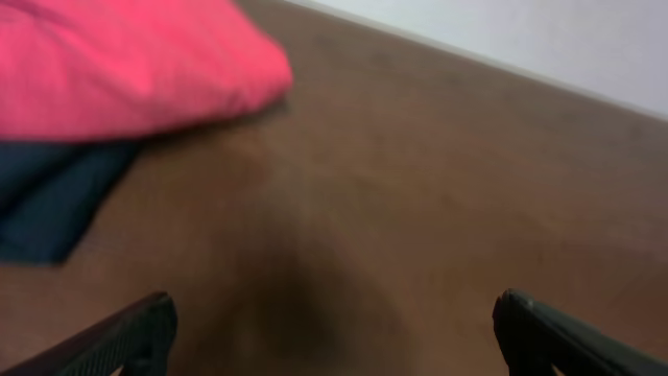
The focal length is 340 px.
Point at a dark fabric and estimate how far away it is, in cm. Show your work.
Position in the image: (58, 177)
Edge pixels: (69, 144), (69, 252)
Span in the image = 252 - 144 = 108 px
Actual span ~ 6.5 cm
Distance = focal length * actual span / span in the image = 340 * 6.5 / 108 = 20.5 cm
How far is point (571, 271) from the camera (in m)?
0.307
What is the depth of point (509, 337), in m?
0.088
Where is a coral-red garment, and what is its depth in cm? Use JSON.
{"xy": [121, 68], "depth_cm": 20.3}
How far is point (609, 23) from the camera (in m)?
0.506
